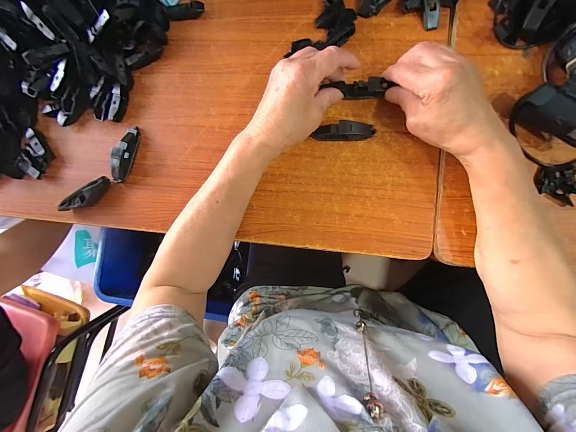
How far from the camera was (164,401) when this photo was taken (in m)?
0.18

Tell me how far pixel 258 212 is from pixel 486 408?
0.926 feet

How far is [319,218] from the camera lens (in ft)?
1.12

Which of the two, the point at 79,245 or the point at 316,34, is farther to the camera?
the point at 79,245

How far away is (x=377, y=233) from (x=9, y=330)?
0.66 metres

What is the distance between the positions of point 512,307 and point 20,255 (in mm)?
718

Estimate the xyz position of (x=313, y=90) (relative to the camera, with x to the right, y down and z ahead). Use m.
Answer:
(0.026, -0.130, 0.277)

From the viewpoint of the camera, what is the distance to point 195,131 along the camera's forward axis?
1.222 feet

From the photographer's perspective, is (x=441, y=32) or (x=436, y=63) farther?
(x=441, y=32)

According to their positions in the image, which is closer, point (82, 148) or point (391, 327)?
point (391, 327)

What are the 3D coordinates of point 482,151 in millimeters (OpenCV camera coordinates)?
(192, -64, 263)

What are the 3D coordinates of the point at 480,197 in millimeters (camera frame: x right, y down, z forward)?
(205, -20, 283)

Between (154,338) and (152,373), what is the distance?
0.113 ft

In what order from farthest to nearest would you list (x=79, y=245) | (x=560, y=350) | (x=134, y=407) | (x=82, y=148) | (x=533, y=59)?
1. (x=79, y=245)
2. (x=82, y=148)
3. (x=533, y=59)
4. (x=560, y=350)
5. (x=134, y=407)

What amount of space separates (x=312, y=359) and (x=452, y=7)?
44.8cm

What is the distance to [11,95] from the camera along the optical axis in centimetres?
37.9

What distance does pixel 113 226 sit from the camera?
381mm

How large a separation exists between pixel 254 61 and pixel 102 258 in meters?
0.64

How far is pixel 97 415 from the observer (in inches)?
6.88

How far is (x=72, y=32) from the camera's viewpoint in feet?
1.19

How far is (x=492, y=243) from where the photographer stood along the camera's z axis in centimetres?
28.1

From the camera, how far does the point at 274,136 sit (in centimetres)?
29.1

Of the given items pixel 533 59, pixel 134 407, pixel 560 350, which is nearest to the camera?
pixel 134 407
